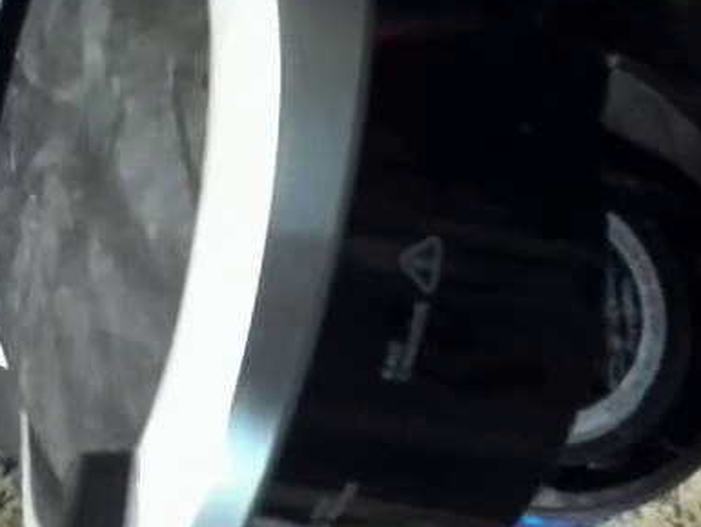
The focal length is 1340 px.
Question: Checking: how far is the handle near (253,243) from my camera right now? (in millimeters)
Answer: 168 mm

Question: Give the depth of the spot at pixel (208,22) relative to the camera. (in millimeters)
Answer: 209 mm

Question: Work out how far the spot at pixel (162,234) is from the camera's viewpoint. (in millimeters)
Answer: 215 mm

Question: Determine the distance from the spot at pixel (583,61) to the handle near (253,243). (in millimeters)
Answer: 106 mm

Question: What's the 3D distance the spot at pixel (281,196) to the spot at pixel (162,234)? (in millimeters)
Answer: 52 mm

Question: Tell me if the spot at pixel (408,247) is beyond 500 mm from the camera. Yes or no?
Answer: No

Question: what is distance of the spot at pixel (42,382) to the camera
(in millimeters)
Answer: 255 mm

